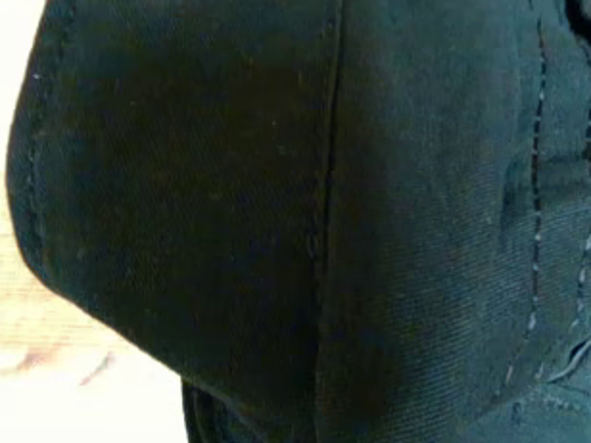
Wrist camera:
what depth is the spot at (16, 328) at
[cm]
31.5 cm

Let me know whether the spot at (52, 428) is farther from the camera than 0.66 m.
No

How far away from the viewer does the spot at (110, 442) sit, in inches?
12.9 in

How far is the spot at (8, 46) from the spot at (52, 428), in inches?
7.4 in

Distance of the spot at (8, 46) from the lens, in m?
0.282 m

